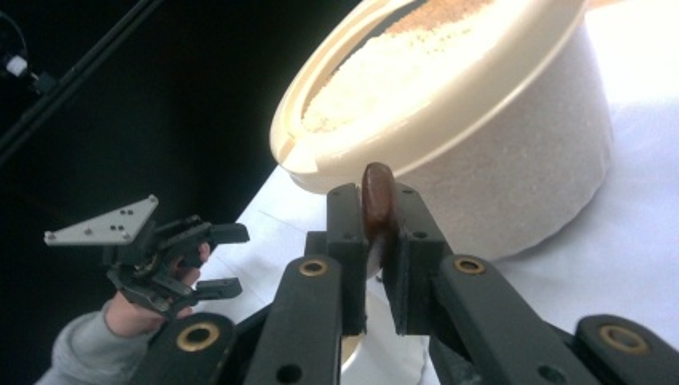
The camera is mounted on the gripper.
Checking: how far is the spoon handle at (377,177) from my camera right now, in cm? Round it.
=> 9 cm
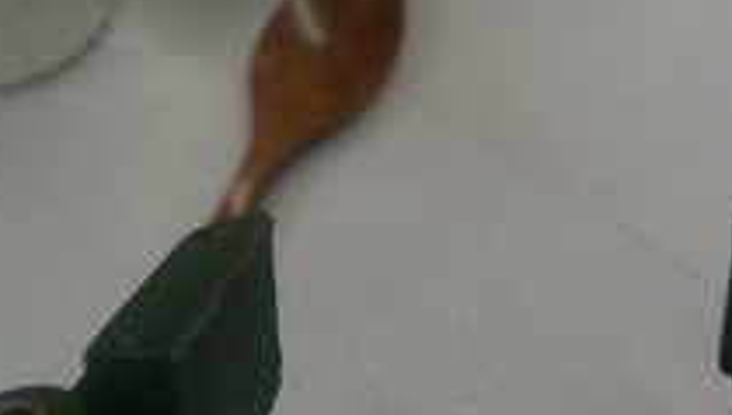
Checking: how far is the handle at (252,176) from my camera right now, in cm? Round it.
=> 20 cm
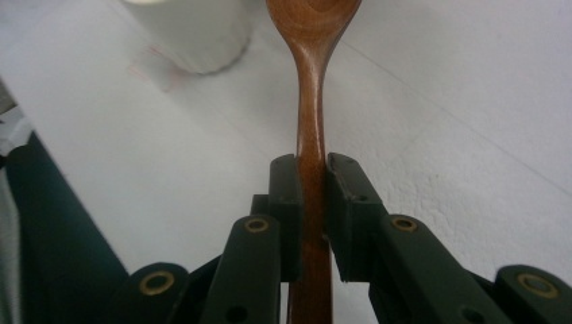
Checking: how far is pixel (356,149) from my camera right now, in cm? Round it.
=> 17 cm
